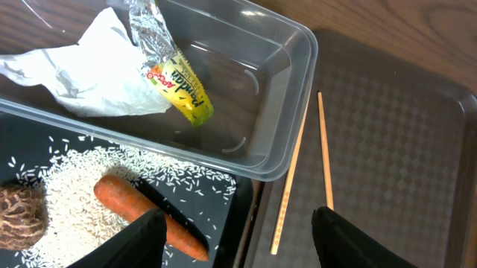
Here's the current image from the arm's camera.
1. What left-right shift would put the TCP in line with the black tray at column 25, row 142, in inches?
left 8.2 in
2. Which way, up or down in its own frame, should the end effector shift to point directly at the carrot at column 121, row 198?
down
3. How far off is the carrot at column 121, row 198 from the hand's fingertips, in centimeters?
around 16.9 cm
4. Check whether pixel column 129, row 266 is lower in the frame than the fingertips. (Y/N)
Y
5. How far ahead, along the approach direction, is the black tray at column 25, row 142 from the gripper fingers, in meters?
around 0.134 m
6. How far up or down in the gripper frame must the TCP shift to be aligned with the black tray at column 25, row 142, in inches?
down 1.5 in
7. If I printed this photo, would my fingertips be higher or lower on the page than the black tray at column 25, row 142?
lower
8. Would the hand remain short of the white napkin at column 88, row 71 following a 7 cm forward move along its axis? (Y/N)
Y
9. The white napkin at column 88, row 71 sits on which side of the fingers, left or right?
left
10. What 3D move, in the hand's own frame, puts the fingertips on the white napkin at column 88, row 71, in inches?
left 5.9 in, up 0.9 in, forward 6.6 in
